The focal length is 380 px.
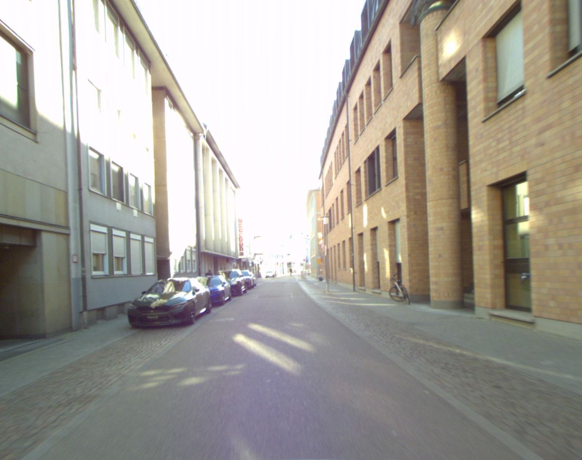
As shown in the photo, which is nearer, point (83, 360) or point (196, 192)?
point (83, 360)

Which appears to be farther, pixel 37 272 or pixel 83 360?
pixel 37 272

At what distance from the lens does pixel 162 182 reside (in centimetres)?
2004

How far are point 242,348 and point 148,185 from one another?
1183cm

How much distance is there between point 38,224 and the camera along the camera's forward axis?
8.67 meters

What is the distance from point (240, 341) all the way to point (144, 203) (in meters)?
10.2

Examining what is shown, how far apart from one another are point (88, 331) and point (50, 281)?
2095mm

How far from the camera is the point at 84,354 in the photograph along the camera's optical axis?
25.7 ft

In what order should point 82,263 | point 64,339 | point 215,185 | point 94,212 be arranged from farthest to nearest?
point 215,185 > point 94,212 > point 82,263 > point 64,339

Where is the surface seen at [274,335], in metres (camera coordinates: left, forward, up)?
(0.70, 9.07, -2.57)

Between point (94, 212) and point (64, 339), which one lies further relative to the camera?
point (94, 212)

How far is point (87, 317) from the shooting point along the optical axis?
34.8 ft

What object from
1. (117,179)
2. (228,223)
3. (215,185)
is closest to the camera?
(117,179)

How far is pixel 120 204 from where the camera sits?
45.0 feet

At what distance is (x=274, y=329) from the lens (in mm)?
10018

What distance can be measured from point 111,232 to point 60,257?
127 inches

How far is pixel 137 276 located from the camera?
14.8 m

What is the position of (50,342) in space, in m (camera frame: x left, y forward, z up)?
(6.29, 8.69, -2.78)

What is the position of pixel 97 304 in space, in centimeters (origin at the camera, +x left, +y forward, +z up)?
(643, 1121, -232)

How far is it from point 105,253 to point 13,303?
12.5 ft

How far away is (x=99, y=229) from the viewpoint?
11.7m

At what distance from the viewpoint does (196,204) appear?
1055 inches

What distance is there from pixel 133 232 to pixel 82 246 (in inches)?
168
